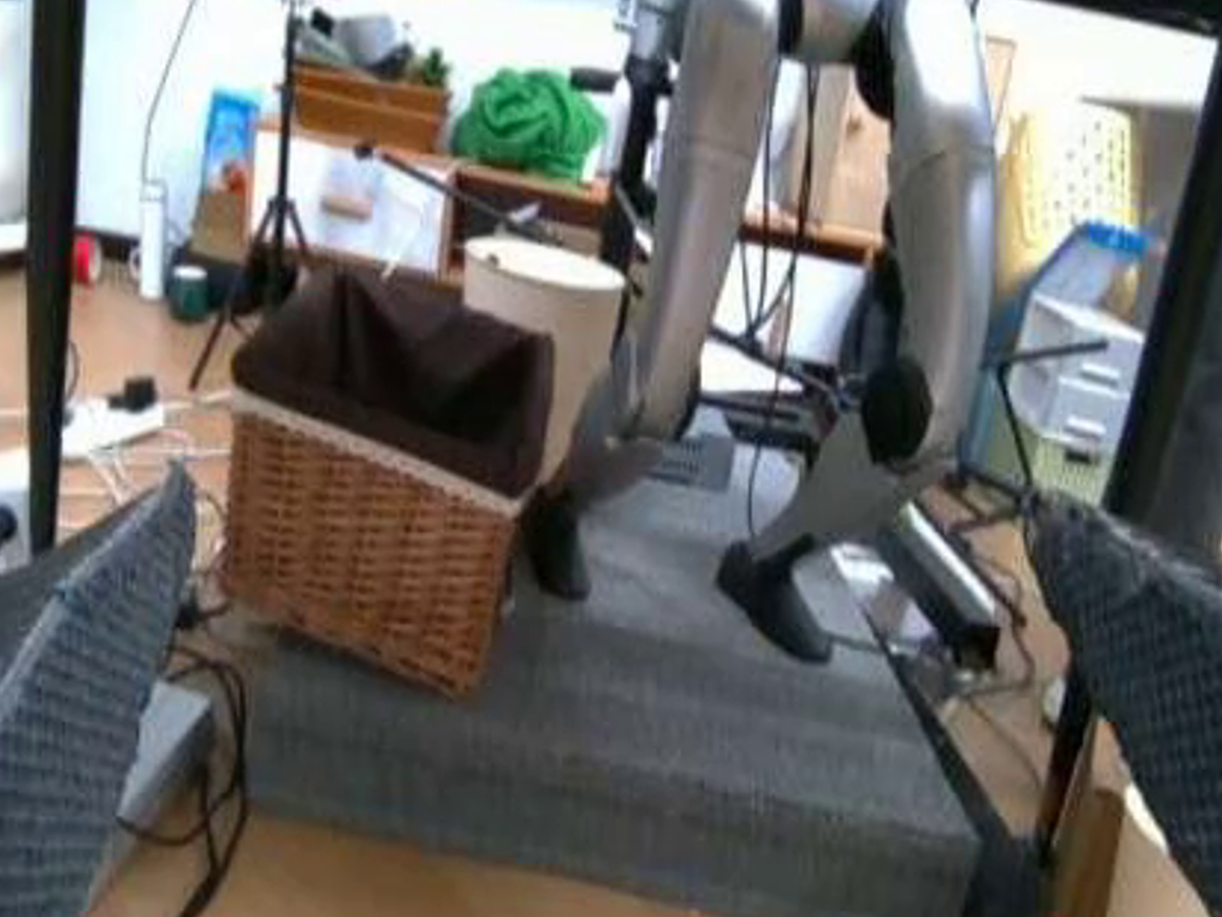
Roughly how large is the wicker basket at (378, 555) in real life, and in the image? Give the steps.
Actual size: about 28.8 cm
Edges: (231, 496), (498, 603)
Apparent size = sqrt((498 - 231)^2 + (603 - 496)^2) = 288 px
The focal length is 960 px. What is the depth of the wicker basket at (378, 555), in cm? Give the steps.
Depth = focal length * actual size / apparent size = 960 * 28.8 / 288 = 96.0 cm
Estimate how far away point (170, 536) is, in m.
0.117
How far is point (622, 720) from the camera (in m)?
1.036
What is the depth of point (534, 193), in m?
2.254
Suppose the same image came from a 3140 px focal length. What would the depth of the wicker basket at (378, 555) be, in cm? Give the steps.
Depth = focal length * actual size / apparent size = 3140 * 28.8 / 288 = 314.0 cm
